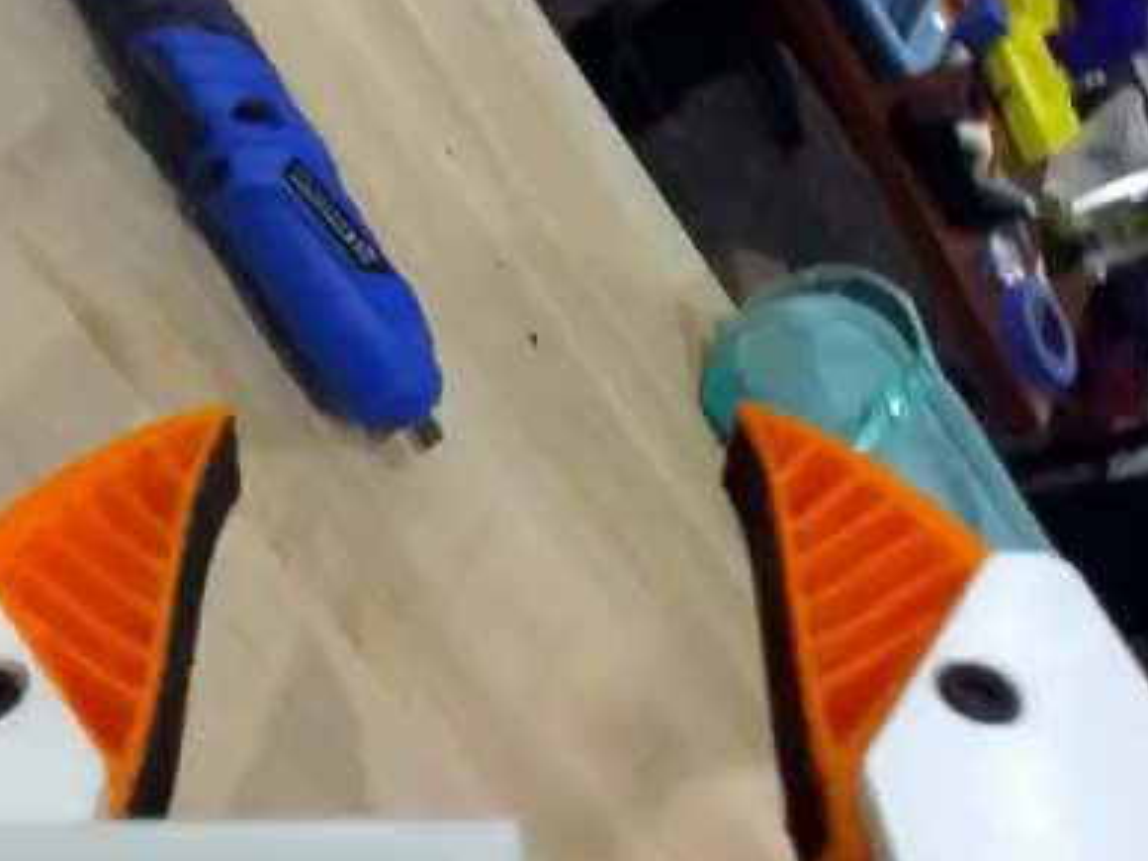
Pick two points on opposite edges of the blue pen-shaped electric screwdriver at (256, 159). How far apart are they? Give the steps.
Actual size ~ 2.8 cm
Endpoints: (184, 207), (310, 124)
Size in pixels = sqrt((310 - 184)**2 + (207 - 124)**2) = 151 px
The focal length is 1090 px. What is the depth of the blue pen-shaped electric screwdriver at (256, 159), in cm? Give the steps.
Depth = focal length * actual size / size in pixels = 1090 * 2.8 / 151 = 20.2 cm
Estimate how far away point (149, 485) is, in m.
0.161
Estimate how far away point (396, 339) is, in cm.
22.4
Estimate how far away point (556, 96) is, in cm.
26.9
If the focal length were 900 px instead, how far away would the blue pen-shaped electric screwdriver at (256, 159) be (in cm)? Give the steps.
Depth = focal length * actual size / size in pixels = 900 * 2.8 / 151 = 16.7 cm
